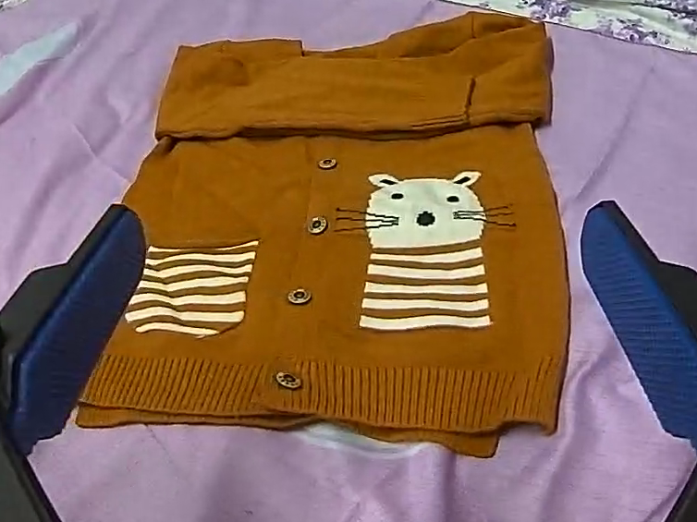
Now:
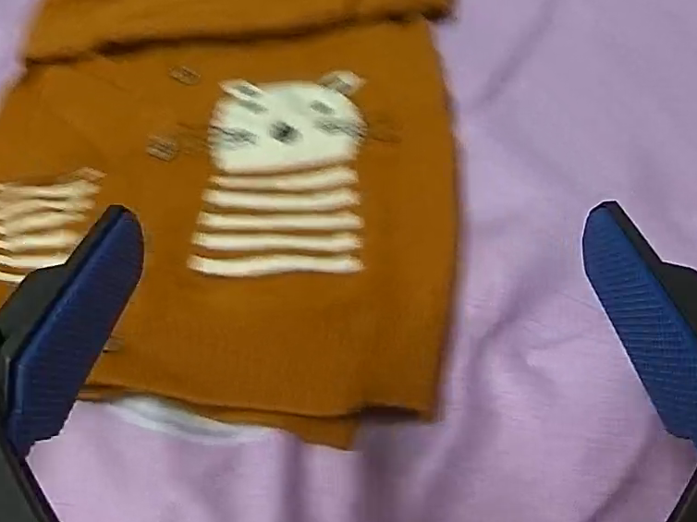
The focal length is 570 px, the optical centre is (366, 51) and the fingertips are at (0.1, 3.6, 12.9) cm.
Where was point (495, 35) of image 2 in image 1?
[585, 140]
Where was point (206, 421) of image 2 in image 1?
[378, 441]
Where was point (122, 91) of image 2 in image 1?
[264, 172]
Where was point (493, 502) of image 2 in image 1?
[594, 491]
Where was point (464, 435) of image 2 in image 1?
[574, 444]
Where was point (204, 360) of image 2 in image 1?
[375, 394]
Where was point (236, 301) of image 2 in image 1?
[394, 349]
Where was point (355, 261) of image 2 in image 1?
[488, 319]
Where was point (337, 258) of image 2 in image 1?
[474, 317]
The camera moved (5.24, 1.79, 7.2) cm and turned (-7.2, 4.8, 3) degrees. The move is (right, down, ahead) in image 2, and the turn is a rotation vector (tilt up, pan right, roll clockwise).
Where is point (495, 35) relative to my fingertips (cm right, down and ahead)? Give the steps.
Same point in image 1: (585, 140)
Lens distortion: too large to triangulate
Depth ≈ 34.2 cm
Right of the camera ≈ 7.9 cm
Down from the camera ≈ -1.0 cm
Offset = (right, down, depth) - fingertips = (7.9, -1.0, 34.2) - (0.1, 3.6, 12.9) = (7.8, -4.6, 21.3) cm
Would the fingertips close on that exact spot? no
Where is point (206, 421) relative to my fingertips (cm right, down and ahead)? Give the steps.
Same point in image 1: (378, 441)
Lens distortion: too large to triangulate
Depth ≈ 17.3 cm
Right of the camera ≈ -5.9 cm
Down from the camera ≈ 13.7 cm
Offset = (right, down, depth) - fingertips = (-5.9, 13.7, 17.3) - (0.1, 3.6, 12.9) = (-6.0, 10.1, 4.4) cm
Would the fingertips close on that exact spot? no
